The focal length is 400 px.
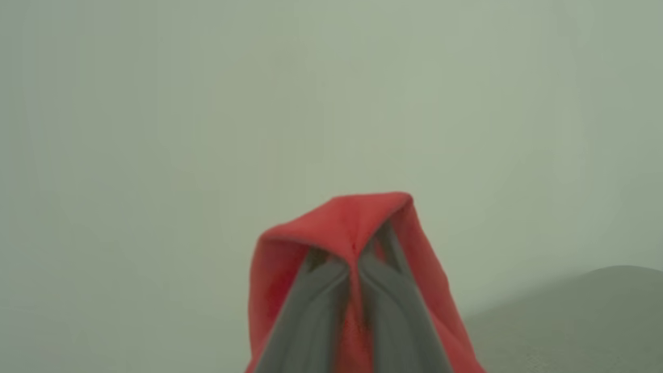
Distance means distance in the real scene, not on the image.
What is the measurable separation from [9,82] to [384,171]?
402 mm

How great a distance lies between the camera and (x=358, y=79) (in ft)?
1.641

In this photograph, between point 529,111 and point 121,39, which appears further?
point 529,111

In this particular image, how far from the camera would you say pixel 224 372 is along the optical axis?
502 millimetres

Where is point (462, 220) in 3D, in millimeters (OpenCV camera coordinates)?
(206, 54, 600)

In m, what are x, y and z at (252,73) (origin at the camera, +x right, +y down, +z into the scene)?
(-0.086, -0.124, 0.451)

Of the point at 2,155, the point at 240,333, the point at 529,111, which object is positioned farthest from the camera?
the point at 529,111

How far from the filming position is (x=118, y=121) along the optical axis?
0.411m

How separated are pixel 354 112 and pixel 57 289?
37.6 cm

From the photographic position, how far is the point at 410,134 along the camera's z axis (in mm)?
543

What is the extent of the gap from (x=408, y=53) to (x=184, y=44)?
271 millimetres

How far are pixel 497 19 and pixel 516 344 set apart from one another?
0.466 m

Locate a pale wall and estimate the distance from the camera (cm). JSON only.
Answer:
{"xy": [177, 43], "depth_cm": 41.9}

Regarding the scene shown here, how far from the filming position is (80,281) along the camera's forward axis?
1.388 ft

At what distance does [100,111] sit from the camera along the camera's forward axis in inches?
15.90

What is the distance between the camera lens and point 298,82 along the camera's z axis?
473mm

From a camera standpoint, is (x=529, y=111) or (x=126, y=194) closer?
(x=126, y=194)

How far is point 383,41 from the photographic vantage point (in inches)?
19.85
